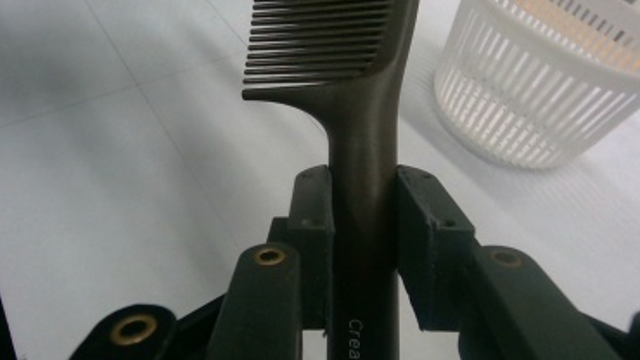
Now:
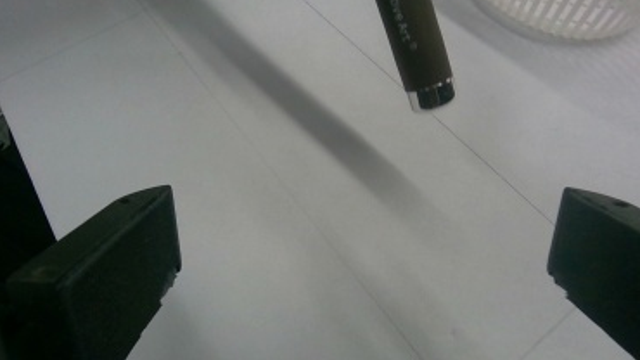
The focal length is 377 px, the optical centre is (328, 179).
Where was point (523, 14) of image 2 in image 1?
[480, 139]
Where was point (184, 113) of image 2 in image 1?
[164, 192]
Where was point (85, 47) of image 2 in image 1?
[71, 113]
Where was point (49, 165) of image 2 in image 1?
[11, 232]
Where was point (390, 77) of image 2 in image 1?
hidden
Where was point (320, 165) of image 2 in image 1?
hidden
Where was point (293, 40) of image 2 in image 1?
[277, 134]
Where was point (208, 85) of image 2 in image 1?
[192, 167]
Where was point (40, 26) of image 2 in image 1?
[26, 85]
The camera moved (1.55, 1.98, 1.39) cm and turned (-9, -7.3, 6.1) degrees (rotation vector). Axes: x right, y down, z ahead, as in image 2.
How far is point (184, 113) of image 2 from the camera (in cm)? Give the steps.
Same point in image 1: (164, 192)
Lens distortion: small
Corrected for the turn = (164, 192) rotated by (9, 7.3, -6.1) degrees = (217, 148)
Parallax in y = 148 - 113 = 35 px
Pixels from centre = 148 - 179 = -31 px
Depth = (focal length * move down - pixels from centre * move ahead) / parallax = (377 * 1.98 - (-31) * 1.39) / 35 = (746.46 - (-43.09)) / 35 = 789.55 / 35 = 22.6 cm
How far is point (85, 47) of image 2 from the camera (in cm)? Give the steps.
Same point in image 1: (71, 113)
Lens distortion: small
Corrected for the turn = (71, 113) rotated by (9, 7.3, -6.1) degrees = (121, 82)
Parallax in x = 121 - 85 = 36 px
Pixels from centre = 121 - 328 = -207 px
Depth = (focal length * move right - pixels from centre * move ahead) / parallax = (377 * 1.55 - (-207) * 1.39) / 36 = (584.35 - (-287.73)) / 36 = 872.08 / 36 = 24.2 cm
